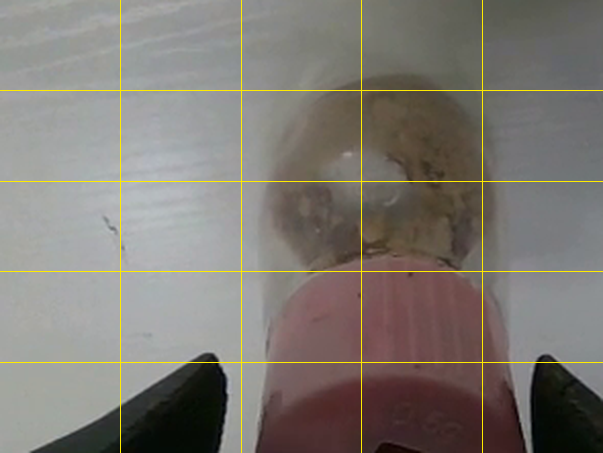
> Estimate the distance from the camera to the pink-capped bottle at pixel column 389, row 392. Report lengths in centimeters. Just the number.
12.3
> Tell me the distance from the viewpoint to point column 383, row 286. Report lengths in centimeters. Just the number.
13.9
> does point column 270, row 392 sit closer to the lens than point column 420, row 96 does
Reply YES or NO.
YES
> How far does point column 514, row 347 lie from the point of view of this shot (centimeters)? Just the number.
24.8
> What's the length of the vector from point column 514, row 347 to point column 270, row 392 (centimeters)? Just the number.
13.5
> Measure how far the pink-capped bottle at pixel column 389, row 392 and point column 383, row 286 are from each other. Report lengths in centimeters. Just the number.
2.2
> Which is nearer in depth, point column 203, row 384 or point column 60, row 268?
point column 203, row 384
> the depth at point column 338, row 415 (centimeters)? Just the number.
12.6
